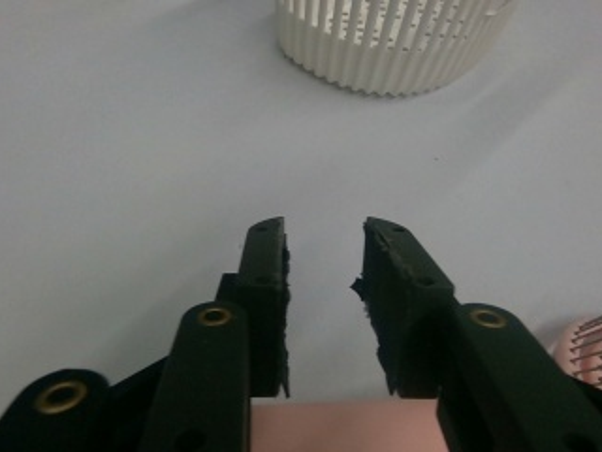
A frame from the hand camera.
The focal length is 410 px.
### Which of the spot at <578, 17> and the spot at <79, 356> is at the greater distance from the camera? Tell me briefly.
The spot at <578, 17> is the farther one.

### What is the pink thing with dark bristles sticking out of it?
It looks like a hairbrush, only partly in view.

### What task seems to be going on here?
Unclear, possibly tidying items into a basket

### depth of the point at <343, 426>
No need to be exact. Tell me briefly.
Roughly 14cm.

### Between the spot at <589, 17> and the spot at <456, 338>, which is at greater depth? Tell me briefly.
the spot at <589, 17>

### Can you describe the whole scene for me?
A black two-fingered gripper is held open over a plain white surface. A whitish ribbed basket with small holes sits at the top, and a pink object with dark bristles, which looks like a hairbrush, is partly visible at the lower right. Something flat and pink also shows at the bottom edge, between the gripper's fingers.

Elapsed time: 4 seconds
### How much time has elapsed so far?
The elapsed time is 4 seconds.

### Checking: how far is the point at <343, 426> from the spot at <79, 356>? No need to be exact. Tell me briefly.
Best guess: 10cm.

